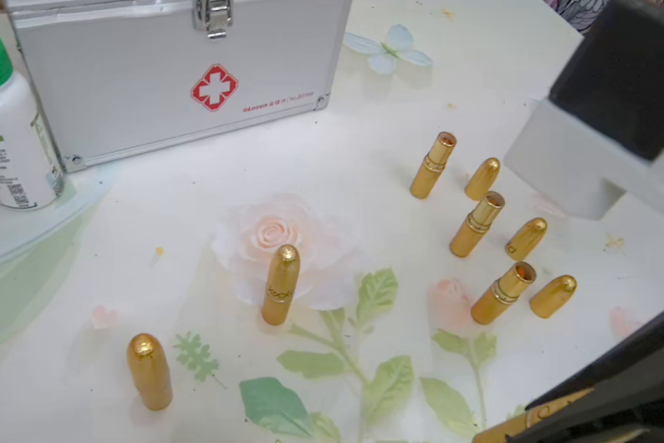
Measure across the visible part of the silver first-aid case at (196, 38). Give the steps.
True span ≈ 25.0 cm
Endpoints: (15, 38), (342, 38)
Span in pixels = 342 - 15 = 327 px
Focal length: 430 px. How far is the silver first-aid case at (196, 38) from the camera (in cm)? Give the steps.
Distance from the camera = focal length × true span / span in pixels = 430 × 25.0 / 327 = 32.9 cm
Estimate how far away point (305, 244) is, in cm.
35.2
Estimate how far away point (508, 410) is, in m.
0.305
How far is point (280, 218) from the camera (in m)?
0.361
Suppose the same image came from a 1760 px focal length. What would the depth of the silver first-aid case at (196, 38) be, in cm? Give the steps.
Distance from the camera = focal length × true span / span in pixels = 1760 × 25.0 / 327 = 134.6 cm
